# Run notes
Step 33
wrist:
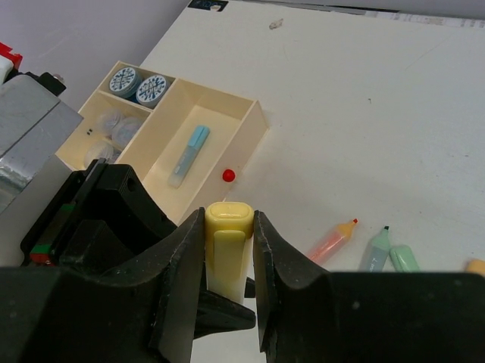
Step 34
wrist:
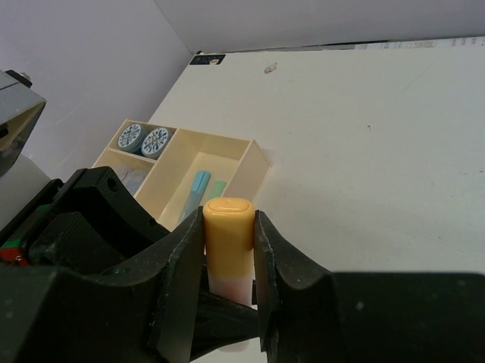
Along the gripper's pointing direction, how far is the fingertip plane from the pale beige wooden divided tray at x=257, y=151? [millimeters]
240

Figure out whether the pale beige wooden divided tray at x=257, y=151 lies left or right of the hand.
right

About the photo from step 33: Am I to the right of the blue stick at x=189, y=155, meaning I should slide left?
Yes.

